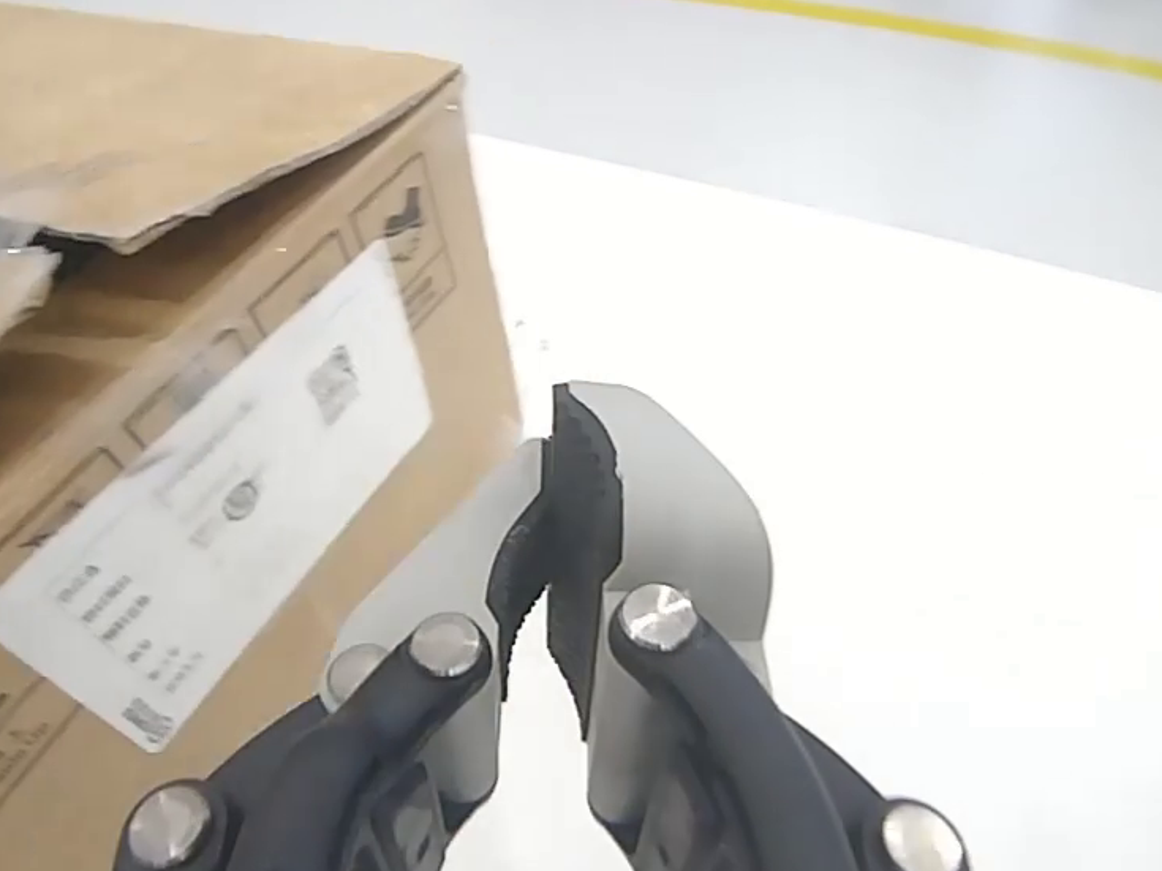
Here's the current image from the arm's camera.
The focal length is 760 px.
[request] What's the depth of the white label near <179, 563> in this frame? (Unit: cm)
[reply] Roughly 18.4 cm from the viewpoint.
